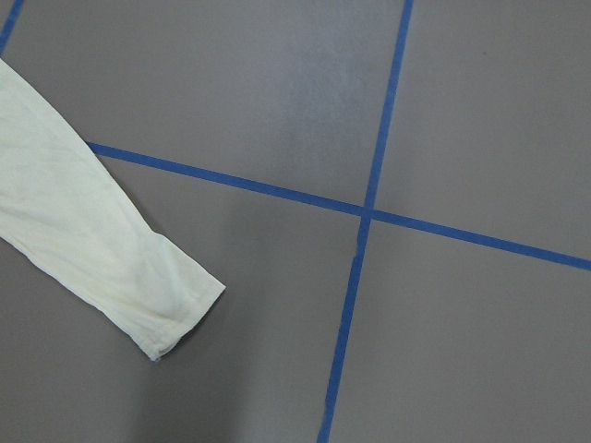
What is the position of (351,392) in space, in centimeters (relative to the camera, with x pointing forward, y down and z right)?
(38.7, 15.6, 5.0)

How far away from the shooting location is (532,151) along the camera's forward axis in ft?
1.460

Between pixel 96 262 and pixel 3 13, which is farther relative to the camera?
pixel 3 13

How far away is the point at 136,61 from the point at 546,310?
1.568 ft

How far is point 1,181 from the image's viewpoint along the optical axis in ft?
1.329

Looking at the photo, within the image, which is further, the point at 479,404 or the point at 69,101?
the point at 69,101

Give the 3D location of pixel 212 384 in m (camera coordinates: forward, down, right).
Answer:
(0.382, 0.147, -0.075)

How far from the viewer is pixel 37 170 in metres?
0.409

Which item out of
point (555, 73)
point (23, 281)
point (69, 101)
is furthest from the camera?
point (555, 73)

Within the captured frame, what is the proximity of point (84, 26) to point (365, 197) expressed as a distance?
0.340 meters

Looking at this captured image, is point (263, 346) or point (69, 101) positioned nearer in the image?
point (263, 346)

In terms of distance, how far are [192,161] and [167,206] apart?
0.164ft

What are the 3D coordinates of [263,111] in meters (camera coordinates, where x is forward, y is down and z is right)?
(0.436, -0.111, -0.034)

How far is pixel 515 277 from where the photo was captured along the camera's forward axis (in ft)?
1.369

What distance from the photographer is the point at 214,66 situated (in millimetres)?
442

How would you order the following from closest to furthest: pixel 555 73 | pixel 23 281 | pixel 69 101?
1. pixel 23 281
2. pixel 69 101
3. pixel 555 73

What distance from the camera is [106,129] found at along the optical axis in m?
0.422

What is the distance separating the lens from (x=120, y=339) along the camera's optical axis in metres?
0.385

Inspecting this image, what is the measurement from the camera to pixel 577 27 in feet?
1.573

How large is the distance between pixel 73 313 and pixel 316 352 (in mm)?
223

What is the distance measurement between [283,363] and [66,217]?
245 millimetres

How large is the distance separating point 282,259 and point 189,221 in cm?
9.6

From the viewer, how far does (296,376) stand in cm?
38.7
